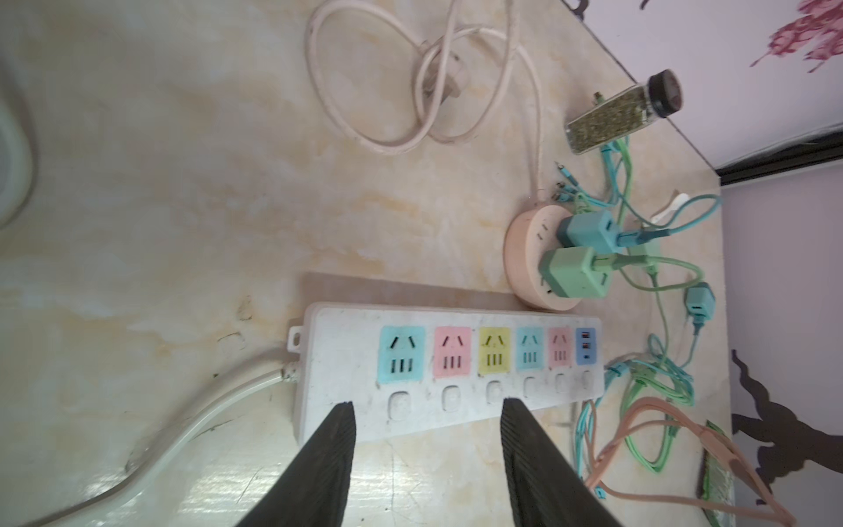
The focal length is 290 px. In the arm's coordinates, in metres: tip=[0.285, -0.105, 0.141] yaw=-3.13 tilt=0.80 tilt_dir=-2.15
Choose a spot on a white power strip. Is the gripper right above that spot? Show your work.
White power strip: at (426, 368)
Spot straight below the gripper: (341, 367)
Offset right in the picture ≈ 0.060 m
Offset up in the picture ≈ -0.007 m
Picture right, in the arm's axes = (cos(yaw), sin(yaw)) = (cos(-3.13), sin(-3.13)) = (-1.000, -0.012)
Picture up, in the arm's axes = (-sin(yaw), cos(yaw)) = (0.012, -1.000)
Move = offset right × picture right + offset up × picture up = 0.060 × (-1.000, -0.012) + (-0.007) × (0.012, -1.000) = (-0.060, 0.006) m
Goal = tip + move = (0.285, -0.105) + (-0.060, 0.006) = (0.225, -0.099) m
Distance to move = √((-0.060)² + 0.006²) = 0.060 m
Lined up (within 0.02 m)? 0.060 ≥ 0.02, so no
